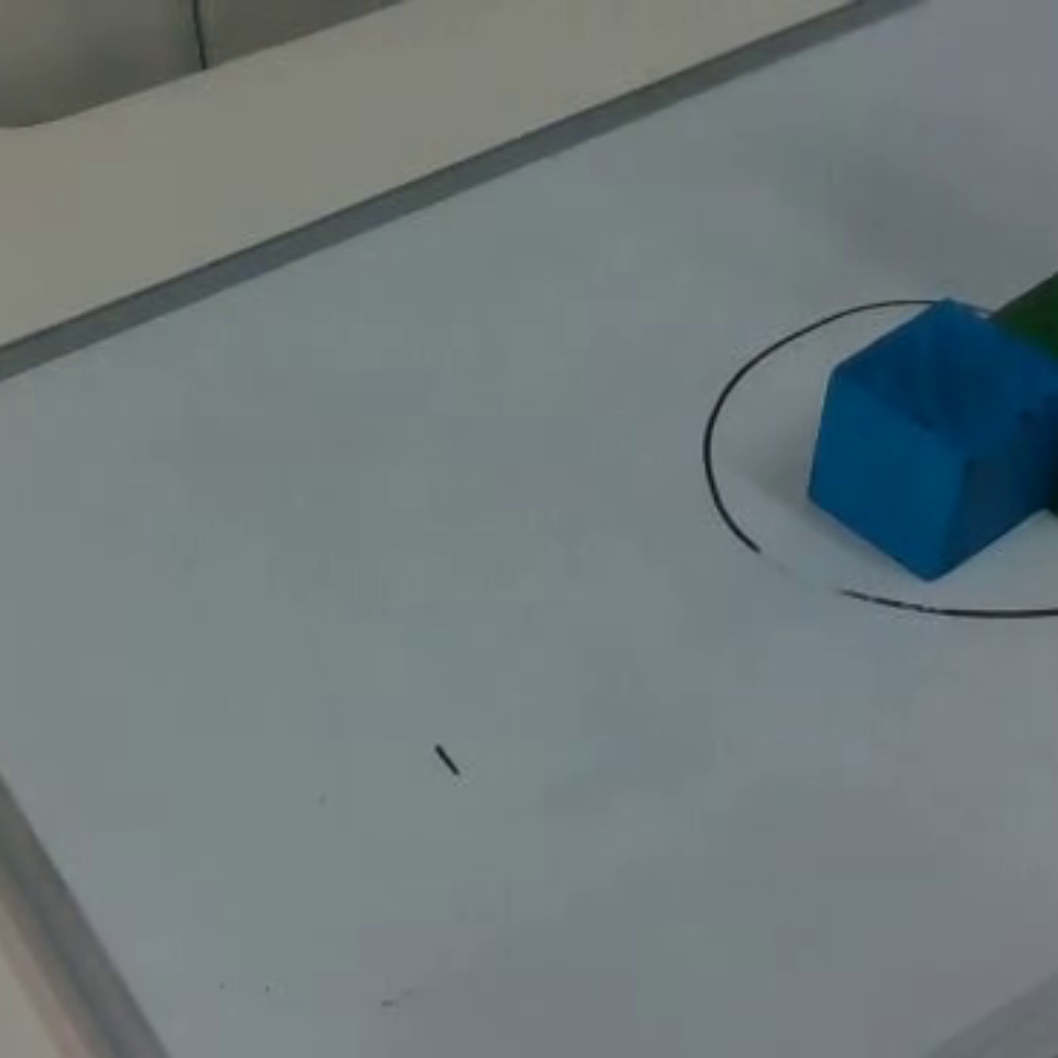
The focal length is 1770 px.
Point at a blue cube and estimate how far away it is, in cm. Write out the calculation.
Pixel: (952, 417)
Endpoints: (874, 544), (1007, 334)
Size in the image = sqrt((1007 - 874)**2 + (544 - 334)**2) = 249 px
Real size ~ 6.8 cm
Depth = focal length * real size / size in the image = 1770 * 6.8 / 249 = 48.3 cm
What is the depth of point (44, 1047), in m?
0.438
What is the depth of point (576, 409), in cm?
58.0
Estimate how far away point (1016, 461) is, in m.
0.499
